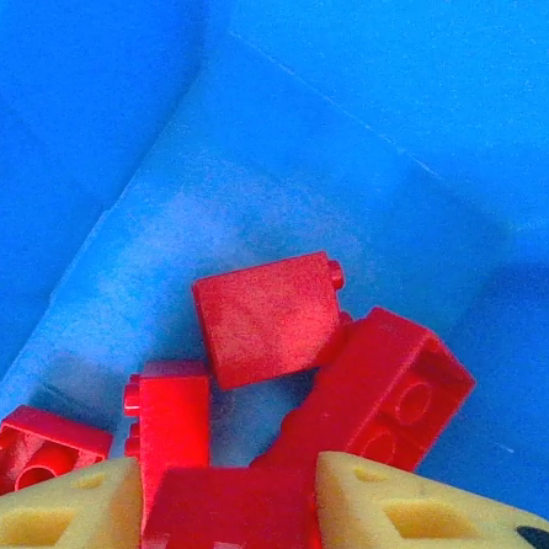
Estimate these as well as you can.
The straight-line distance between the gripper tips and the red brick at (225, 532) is 0.010 meters.
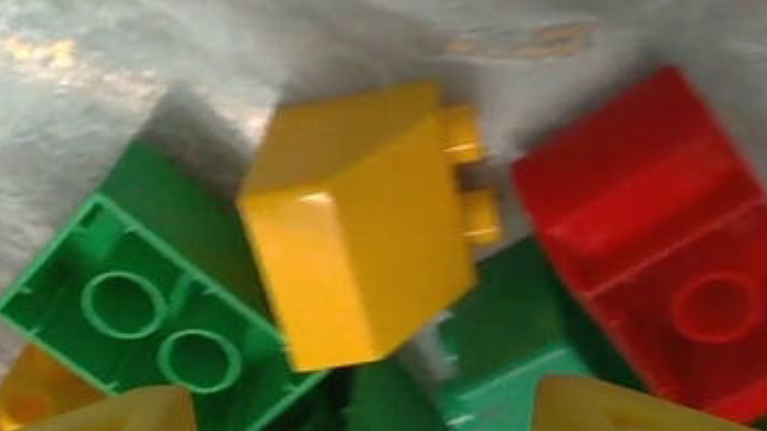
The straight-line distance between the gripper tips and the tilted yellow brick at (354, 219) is 0.033 meters.
